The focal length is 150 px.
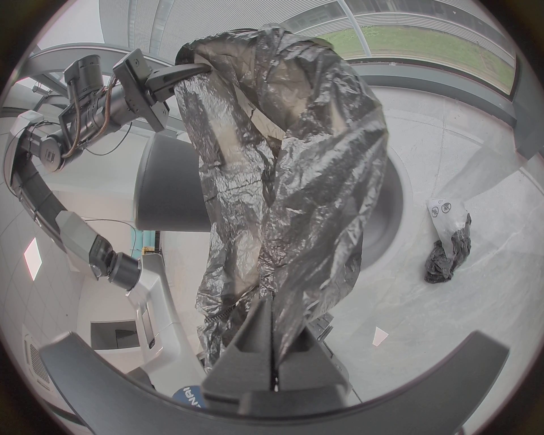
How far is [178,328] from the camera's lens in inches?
8.30

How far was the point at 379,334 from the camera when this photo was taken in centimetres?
27.9

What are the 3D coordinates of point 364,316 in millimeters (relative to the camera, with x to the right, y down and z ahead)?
(258, 273, 321)

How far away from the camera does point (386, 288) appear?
0.978ft

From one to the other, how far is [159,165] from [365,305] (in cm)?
68.6

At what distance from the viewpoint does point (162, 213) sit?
0.37 meters

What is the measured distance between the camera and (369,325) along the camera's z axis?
12.02 inches

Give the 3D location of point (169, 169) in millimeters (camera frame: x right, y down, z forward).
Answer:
(-290, -139, 353)

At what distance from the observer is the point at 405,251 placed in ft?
0.91

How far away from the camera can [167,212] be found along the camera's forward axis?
0.38 meters

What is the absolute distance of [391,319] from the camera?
0.27m

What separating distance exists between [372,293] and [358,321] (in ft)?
0.30

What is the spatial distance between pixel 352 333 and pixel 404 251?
276mm

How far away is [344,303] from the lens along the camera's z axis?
1.192 feet

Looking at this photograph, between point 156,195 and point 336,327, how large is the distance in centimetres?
64.5

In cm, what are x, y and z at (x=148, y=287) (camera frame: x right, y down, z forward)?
(-28.9, 16.1, 26.4)
